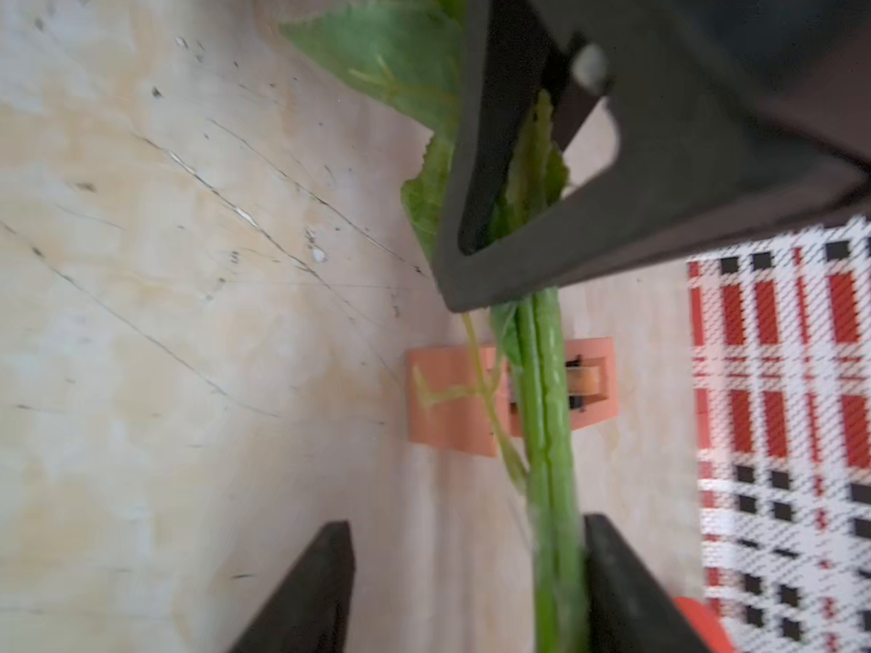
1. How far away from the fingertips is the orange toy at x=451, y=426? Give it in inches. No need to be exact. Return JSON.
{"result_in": 5}
